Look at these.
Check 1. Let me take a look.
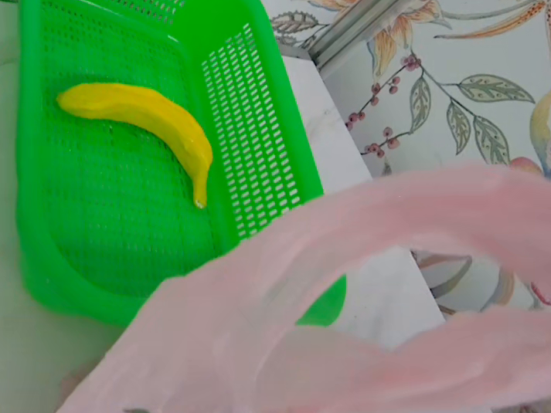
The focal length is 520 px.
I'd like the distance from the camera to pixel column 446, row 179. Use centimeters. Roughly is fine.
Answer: 15 cm
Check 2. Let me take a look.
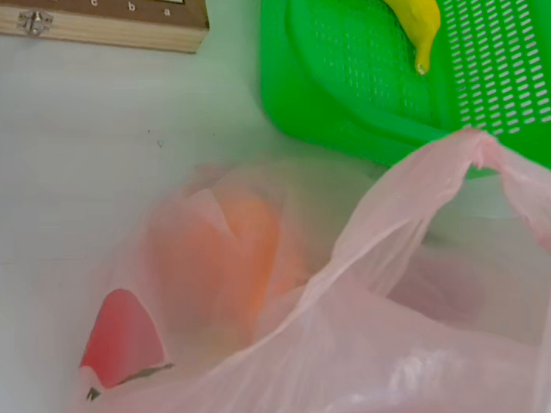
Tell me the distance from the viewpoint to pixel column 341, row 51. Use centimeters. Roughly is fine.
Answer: 46 cm
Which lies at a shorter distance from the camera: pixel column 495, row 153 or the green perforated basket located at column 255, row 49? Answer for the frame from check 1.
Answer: the green perforated basket located at column 255, row 49
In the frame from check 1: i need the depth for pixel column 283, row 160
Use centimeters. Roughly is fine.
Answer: 47 cm
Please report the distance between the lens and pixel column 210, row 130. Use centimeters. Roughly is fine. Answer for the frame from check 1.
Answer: 53 cm
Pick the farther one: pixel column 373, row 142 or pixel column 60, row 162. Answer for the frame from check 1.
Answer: pixel column 373, row 142
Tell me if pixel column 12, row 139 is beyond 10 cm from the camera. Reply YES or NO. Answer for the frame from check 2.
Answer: YES
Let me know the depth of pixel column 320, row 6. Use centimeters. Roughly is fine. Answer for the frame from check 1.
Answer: 77 cm
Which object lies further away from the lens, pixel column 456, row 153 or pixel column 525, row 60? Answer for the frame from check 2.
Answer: pixel column 525, row 60
